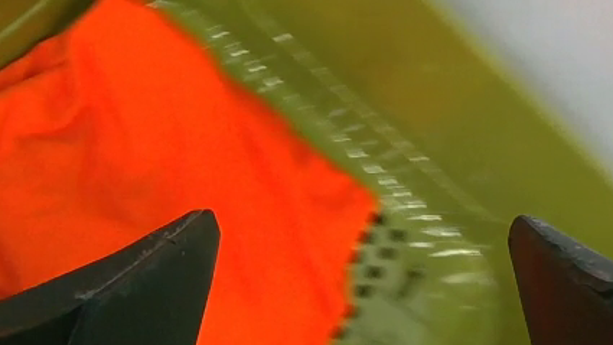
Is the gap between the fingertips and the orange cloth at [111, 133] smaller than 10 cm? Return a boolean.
False
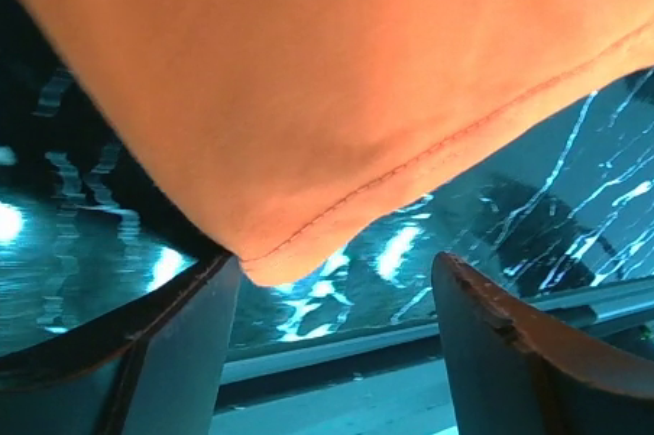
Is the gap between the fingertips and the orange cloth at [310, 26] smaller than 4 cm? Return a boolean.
False
